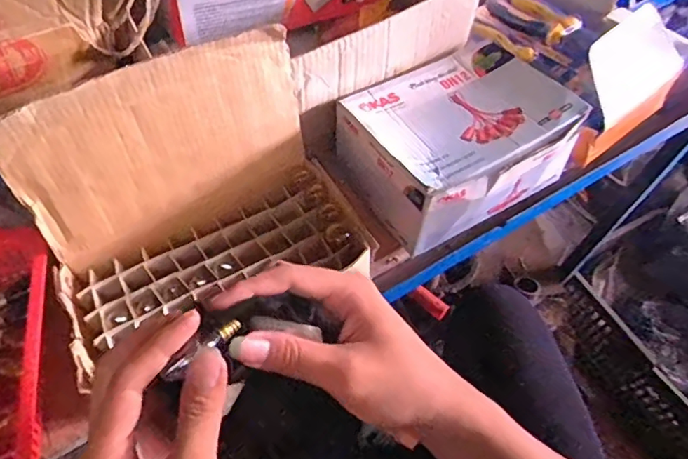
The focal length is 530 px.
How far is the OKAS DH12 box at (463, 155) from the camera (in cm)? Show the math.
Opposite edges: (357, 193), (561, 84)
Real size ≈ 23.6 cm
Size in the image = sqrt((561 - 357)^2 + (193 - 84)^2) = 231 px
Depth = focal length * real size / size in the image = 530 * 23.6 / 231 = 54.1 cm
